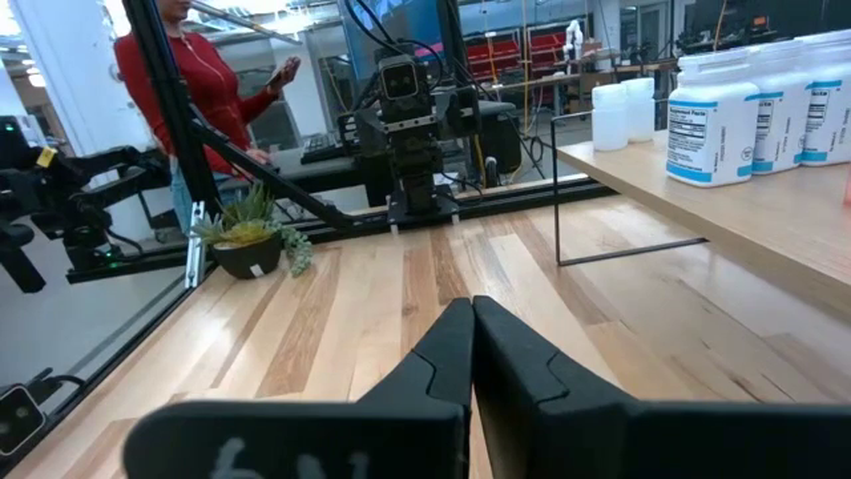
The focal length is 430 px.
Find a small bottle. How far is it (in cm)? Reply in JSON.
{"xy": [609, 133], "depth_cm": 42.9}
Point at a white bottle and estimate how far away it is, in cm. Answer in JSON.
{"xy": [713, 105], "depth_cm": 27.4}
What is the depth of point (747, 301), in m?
0.411
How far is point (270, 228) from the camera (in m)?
0.676
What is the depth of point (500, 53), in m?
3.297
